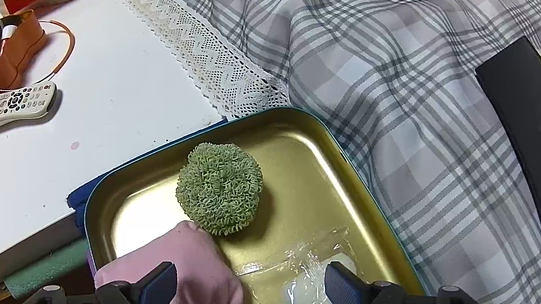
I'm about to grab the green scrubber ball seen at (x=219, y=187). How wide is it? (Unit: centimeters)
I'd estimate 5.8 centimeters.
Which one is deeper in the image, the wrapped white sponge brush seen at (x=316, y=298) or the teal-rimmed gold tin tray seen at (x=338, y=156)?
I think the teal-rimmed gold tin tray.
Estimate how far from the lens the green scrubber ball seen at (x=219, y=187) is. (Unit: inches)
It's 7.8 inches away.
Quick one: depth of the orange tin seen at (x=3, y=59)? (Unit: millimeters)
Looks like 282 millimeters.
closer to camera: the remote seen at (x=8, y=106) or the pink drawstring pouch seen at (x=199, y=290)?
That's the pink drawstring pouch.
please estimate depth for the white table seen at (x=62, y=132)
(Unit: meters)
The white table seen at (x=62, y=132) sits about 0.288 meters away.
